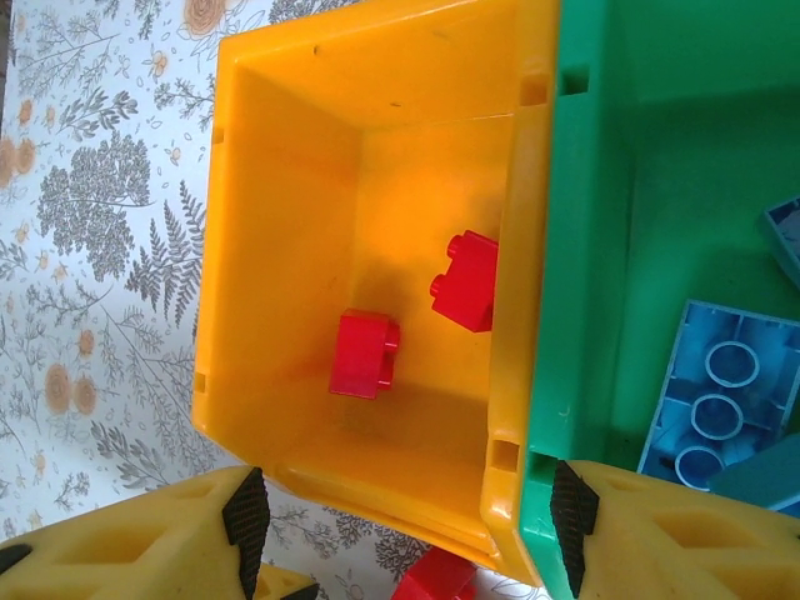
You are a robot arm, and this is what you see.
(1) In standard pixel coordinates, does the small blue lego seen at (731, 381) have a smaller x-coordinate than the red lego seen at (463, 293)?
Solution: no
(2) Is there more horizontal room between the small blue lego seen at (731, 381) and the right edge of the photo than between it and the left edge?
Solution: no
